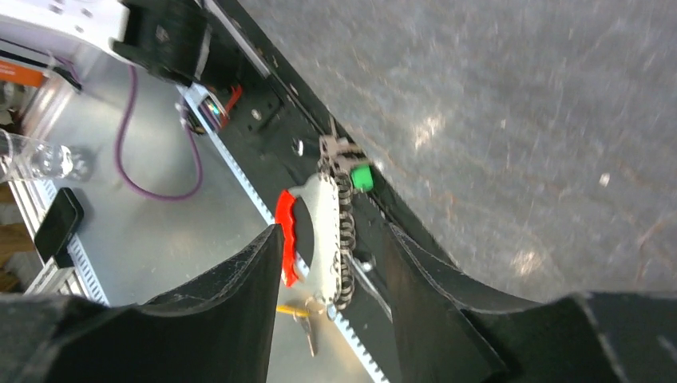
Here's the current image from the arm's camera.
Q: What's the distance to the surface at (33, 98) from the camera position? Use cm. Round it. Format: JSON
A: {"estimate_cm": 69}
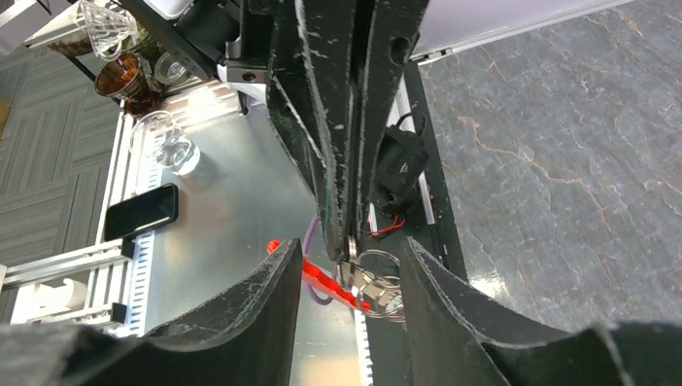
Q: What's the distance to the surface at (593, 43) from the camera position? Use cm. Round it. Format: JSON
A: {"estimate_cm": 62}
